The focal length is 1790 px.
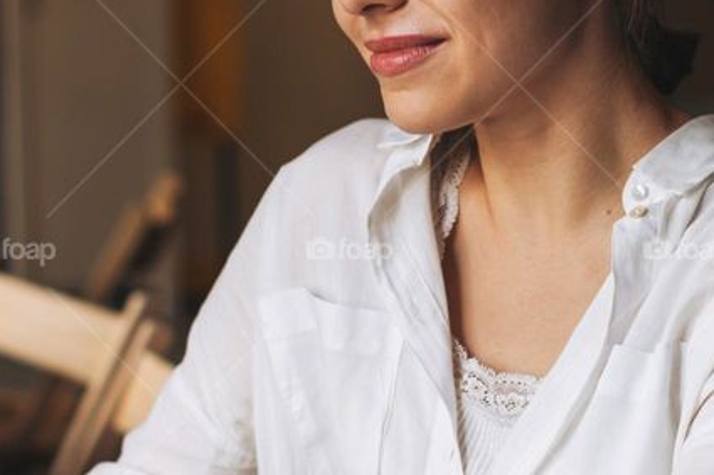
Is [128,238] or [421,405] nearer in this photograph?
[421,405]

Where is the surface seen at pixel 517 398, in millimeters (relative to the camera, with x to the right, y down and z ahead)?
(120, 120, 1333)

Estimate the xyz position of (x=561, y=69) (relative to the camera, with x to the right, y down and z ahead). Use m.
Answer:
(0.15, -0.13, 1.35)

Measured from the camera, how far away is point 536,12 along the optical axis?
1.31 meters

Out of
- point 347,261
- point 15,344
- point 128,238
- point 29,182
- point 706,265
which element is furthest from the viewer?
point 29,182

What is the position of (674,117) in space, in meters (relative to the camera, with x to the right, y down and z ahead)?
(0.25, -0.09, 1.41)

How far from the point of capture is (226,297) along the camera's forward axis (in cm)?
150

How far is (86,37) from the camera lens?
18.5ft

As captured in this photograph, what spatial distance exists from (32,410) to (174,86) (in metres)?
3.54

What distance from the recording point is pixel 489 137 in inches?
55.3

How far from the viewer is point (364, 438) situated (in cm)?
139

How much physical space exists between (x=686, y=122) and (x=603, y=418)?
0.27m

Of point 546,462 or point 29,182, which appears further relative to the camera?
point 29,182

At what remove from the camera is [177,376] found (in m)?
1.49

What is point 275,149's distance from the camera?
19.1 feet

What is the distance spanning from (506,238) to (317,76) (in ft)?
14.6

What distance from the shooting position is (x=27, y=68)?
558 cm

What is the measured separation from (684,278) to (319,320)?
0.33 meters

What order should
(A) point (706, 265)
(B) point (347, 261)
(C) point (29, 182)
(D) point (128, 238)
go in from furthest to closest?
(C) point (29, 182) > (D) point (128, 238) > (B) point (347, 261) > (A) point (706, 265)

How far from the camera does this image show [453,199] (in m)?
1.48

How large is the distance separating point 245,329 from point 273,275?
51 mm

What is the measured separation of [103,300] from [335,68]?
117 inches

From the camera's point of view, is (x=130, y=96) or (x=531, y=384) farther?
(x=130, y=96)
